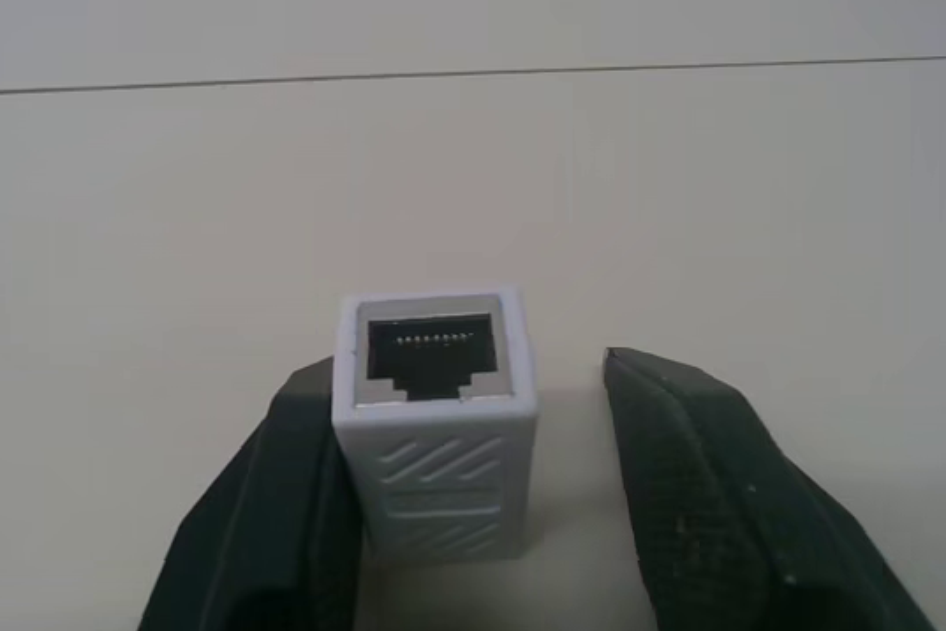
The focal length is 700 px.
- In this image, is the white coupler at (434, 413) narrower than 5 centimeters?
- yes
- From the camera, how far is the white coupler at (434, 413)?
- 7.2 centimeters from the camera.
